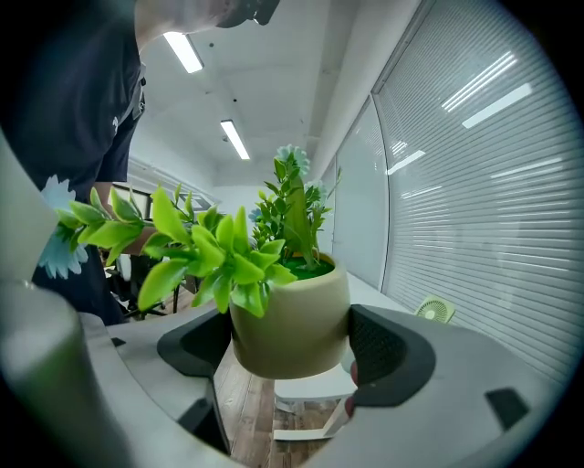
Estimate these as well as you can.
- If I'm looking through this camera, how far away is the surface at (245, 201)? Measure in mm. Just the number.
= 3142
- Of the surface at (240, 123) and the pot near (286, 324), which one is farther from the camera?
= surface at (240, 123)
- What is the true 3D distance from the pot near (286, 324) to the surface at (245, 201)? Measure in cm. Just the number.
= 336.2
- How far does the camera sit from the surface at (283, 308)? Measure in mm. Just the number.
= 69
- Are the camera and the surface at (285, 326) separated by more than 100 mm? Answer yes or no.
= No
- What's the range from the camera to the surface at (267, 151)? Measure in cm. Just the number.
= 278.6
